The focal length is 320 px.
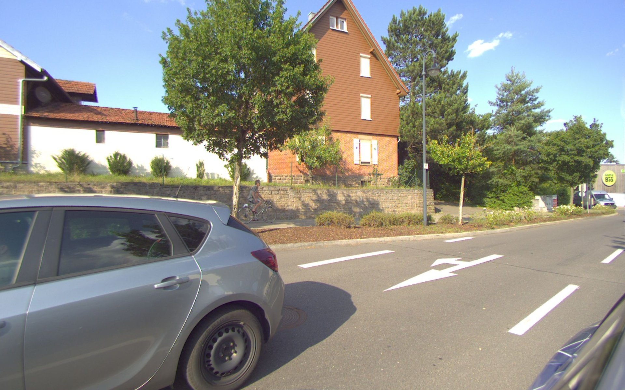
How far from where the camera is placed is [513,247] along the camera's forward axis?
9.24 meters

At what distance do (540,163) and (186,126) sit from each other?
27.3 metres

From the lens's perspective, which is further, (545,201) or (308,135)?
(545,201)

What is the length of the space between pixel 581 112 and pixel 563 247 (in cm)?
2075

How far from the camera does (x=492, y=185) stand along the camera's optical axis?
28199mm

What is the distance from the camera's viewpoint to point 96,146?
1655 centimetres

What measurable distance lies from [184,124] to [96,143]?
417 inches

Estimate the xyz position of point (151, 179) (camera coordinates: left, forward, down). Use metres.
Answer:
(7.56, 15.63, -0.54)

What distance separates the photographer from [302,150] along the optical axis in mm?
18539

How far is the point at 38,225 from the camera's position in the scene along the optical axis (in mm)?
2015

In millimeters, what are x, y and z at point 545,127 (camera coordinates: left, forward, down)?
(-19023, 25887, -4932)

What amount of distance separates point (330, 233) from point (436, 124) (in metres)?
14.7

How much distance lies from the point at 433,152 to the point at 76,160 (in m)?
16.7

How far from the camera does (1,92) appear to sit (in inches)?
591

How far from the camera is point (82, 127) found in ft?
53.5

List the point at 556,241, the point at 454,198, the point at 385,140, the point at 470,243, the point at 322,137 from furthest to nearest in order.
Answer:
the point at 454,198 > the point at 385,140 > the point at 322,137 > the point at 556,241 > the point at 470,243

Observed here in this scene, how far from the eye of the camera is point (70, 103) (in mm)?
18614

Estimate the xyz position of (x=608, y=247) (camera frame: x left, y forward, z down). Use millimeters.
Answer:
(-8752, 9422, 1565)

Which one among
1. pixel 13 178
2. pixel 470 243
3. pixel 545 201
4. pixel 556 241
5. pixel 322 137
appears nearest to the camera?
pixel 470 243

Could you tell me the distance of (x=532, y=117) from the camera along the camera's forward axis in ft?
81.3

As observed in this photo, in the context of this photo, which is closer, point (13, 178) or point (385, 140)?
point (13, 178)

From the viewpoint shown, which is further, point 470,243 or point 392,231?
point 392,231

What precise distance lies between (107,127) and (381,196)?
15453 millimetres
